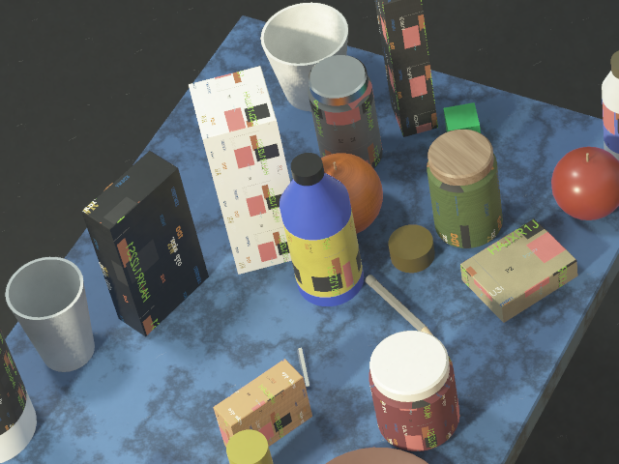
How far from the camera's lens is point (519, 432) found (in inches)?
74.17

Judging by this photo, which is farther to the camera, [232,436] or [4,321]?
[4,321]

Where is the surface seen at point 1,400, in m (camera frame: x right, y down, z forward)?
(-0.283, 0.155, 1.884)

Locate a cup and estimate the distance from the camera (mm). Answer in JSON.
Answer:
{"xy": [53, 311], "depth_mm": 2008}

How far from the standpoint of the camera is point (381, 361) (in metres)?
1.838

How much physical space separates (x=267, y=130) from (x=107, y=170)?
112.7cm

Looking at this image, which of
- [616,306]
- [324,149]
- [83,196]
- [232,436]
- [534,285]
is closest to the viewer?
[232,436]

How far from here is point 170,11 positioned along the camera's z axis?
319.6cm

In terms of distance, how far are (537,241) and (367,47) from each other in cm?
114.3

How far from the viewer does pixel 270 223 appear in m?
1.999

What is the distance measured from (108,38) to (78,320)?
129.3 cm

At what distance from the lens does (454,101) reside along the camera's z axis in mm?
2156

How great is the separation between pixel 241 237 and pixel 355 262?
0.381 ft

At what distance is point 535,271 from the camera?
196.5 cm

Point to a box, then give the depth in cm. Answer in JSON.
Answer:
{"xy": [245, 164], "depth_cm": 192.9}

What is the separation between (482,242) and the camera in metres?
2.016

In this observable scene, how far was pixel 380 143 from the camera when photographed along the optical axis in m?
2.101

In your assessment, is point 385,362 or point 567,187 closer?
point 385,362

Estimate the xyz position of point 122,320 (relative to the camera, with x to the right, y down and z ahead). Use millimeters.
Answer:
(-185, 88, 2027)
